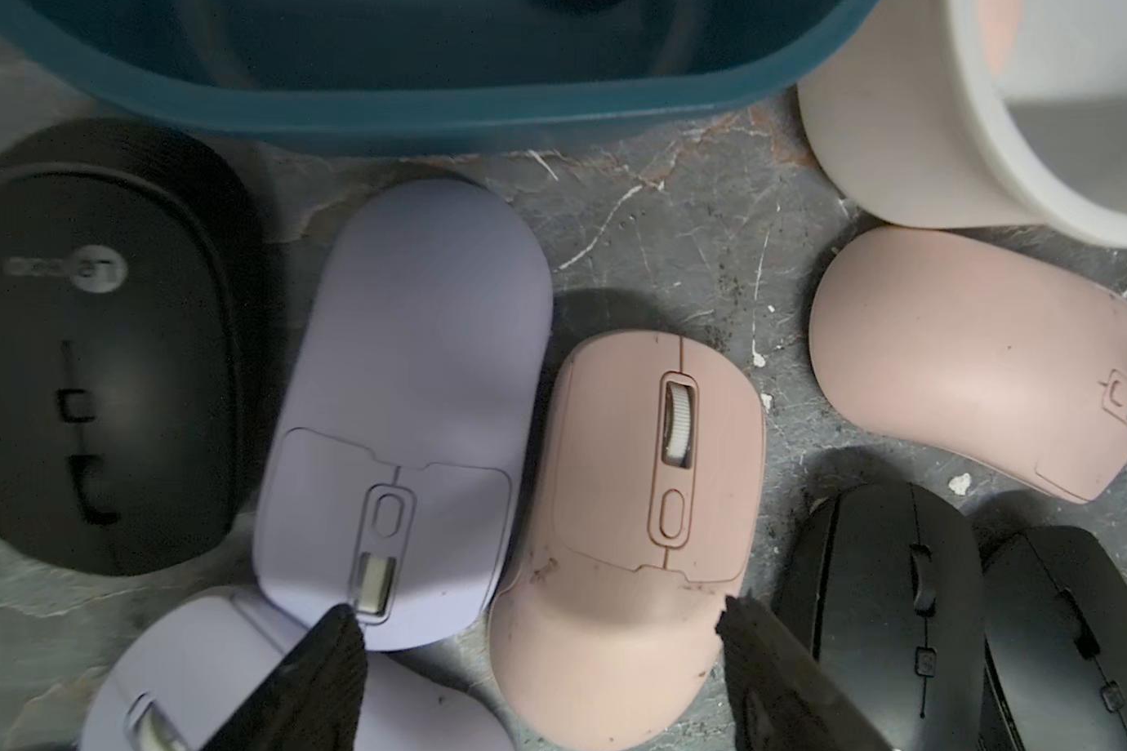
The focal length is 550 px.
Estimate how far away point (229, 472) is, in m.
0.126
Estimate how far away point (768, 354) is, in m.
0.168
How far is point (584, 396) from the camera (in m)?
0.133
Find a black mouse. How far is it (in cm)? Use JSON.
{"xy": [103, 237], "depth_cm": 11.0}
